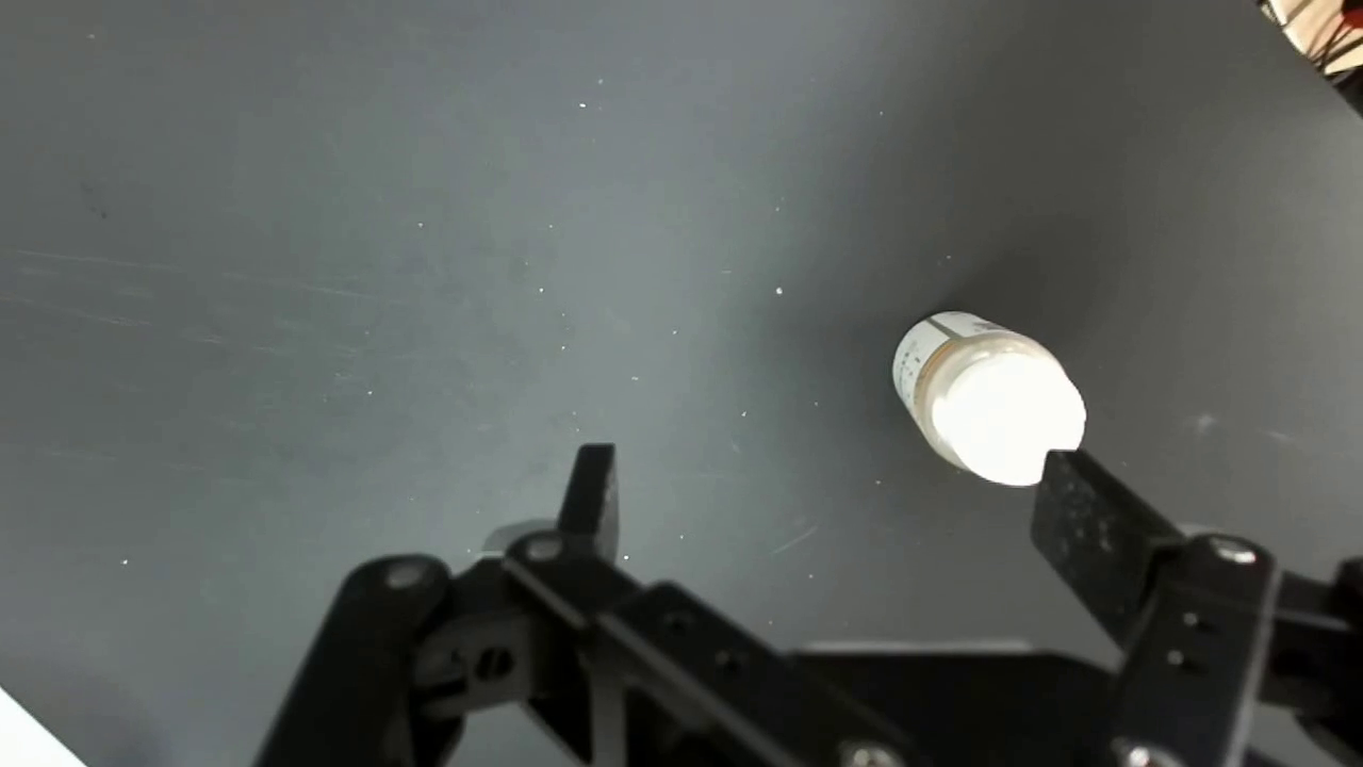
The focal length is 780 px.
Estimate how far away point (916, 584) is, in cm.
38.1
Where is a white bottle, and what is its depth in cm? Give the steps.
Location: (991, 397)
Endpoints: (933, 448), (1039, 343)
Apparent size = sqrt((1039 - 933)^2 + (448 - 343)^2) = 149 px
Actual size: about 5.0 cm
Depth = focal length * actual size / apparent size = 780 * 5.0 / 149 = 26.2 cm
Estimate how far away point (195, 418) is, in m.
0.413
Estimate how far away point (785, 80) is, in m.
0.338
